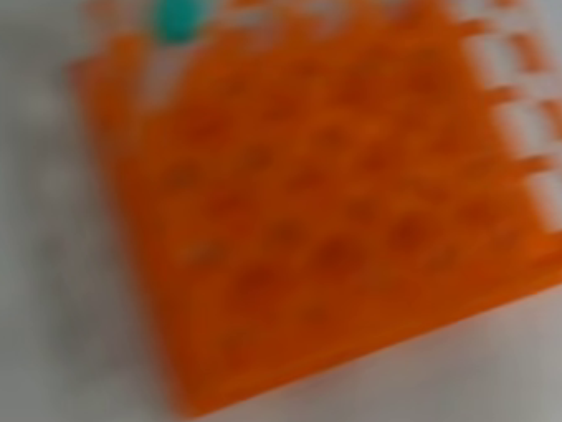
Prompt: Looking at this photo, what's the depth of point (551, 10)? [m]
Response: 0.512

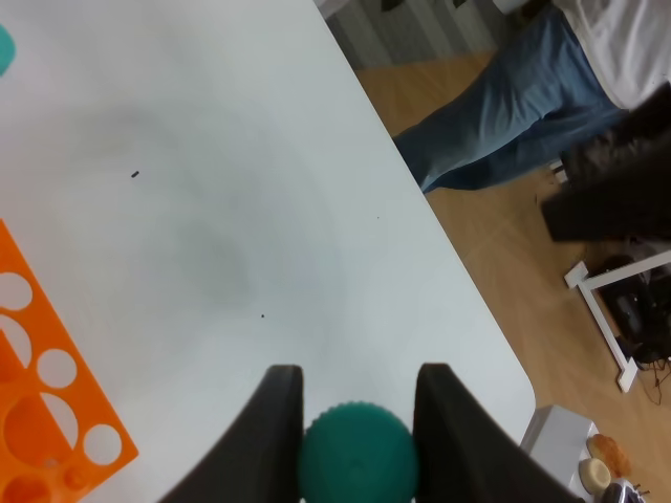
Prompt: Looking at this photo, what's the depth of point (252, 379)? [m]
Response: 0.368

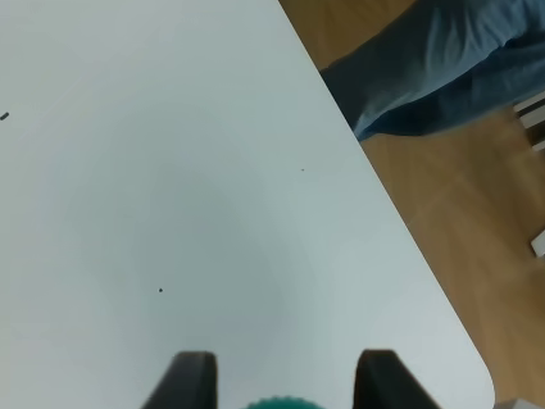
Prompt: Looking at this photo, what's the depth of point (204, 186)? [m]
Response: 0.447

